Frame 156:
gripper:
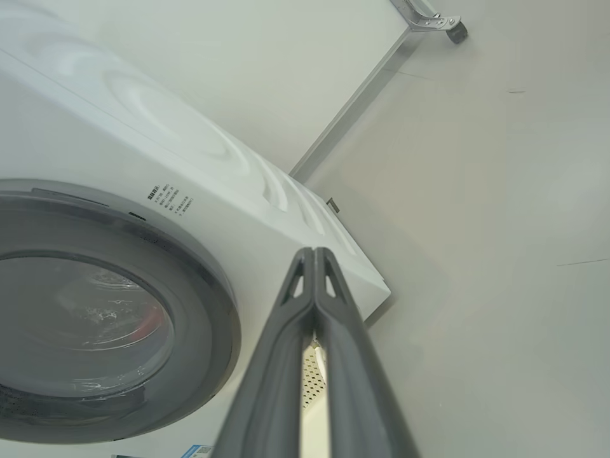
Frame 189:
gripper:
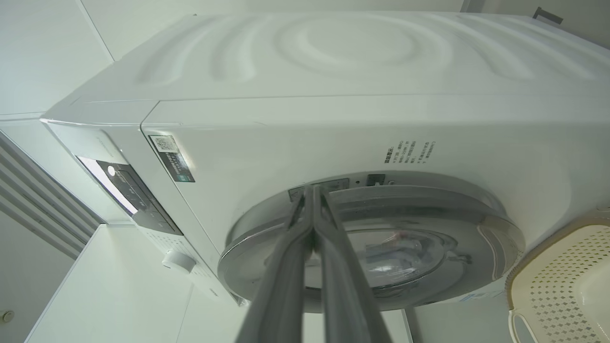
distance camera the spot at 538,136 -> roughly 18.8 cm
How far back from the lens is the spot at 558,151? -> roughly 20.0 cm
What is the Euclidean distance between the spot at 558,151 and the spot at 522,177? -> roughly 3.6 cm
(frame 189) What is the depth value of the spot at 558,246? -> roughly 31.4 cm
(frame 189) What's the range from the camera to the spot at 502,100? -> roughly 19.6 cm
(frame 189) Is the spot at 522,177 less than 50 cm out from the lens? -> yes
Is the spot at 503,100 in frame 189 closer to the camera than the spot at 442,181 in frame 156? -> yes
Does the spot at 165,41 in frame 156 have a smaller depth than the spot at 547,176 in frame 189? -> no
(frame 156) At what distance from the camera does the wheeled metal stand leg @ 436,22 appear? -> roughly 86.4 cm
